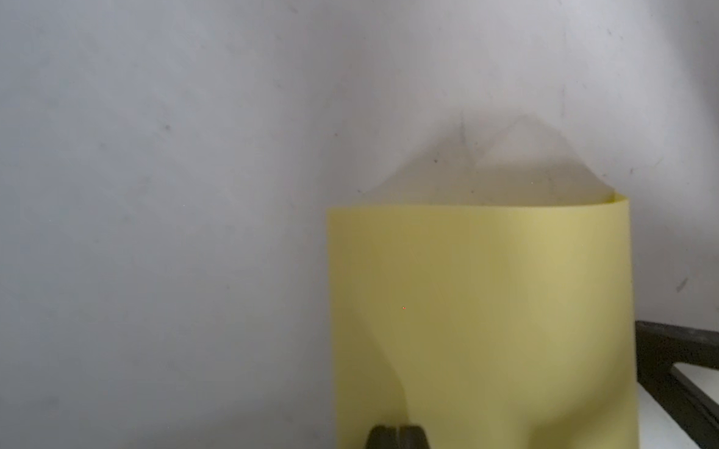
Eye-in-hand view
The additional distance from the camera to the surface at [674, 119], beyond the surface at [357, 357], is 34 millimeters.
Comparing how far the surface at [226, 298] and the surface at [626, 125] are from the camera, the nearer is the surface at [226, 298].
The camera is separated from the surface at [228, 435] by 88 millimeters.
